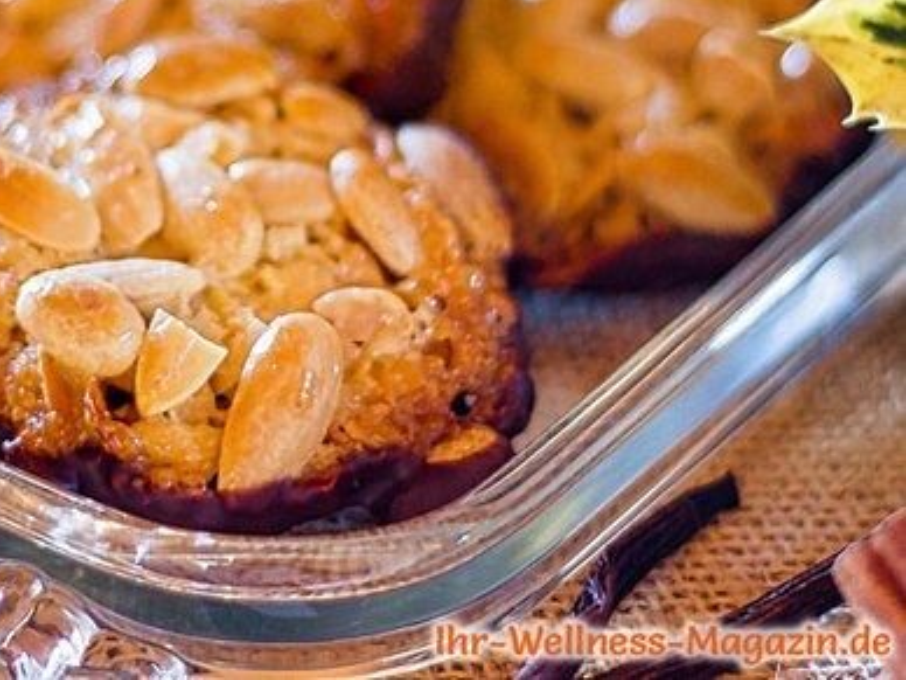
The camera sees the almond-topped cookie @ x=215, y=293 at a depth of 10.0 in.
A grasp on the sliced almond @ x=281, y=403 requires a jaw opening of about 0.3 in.
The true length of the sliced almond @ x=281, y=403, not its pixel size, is 0.6 in.
